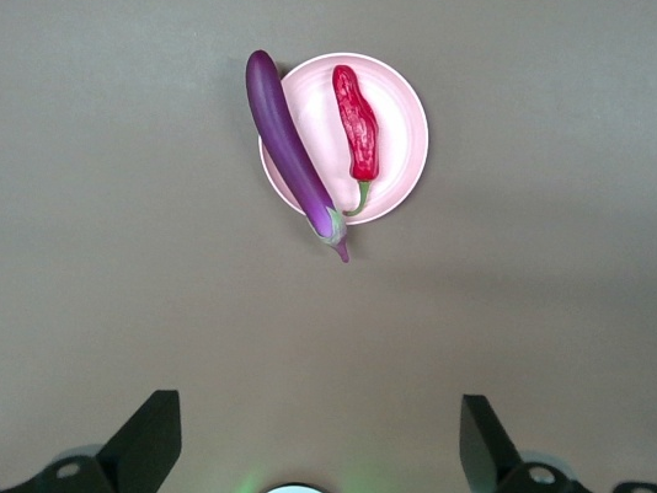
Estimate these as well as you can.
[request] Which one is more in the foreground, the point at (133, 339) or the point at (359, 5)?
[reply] point at (359, 5)
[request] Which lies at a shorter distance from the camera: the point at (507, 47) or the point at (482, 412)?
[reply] point at (482, 412)
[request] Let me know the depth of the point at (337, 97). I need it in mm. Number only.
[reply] 544
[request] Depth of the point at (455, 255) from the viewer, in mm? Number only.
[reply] 612
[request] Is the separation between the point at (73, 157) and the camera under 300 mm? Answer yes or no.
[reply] no
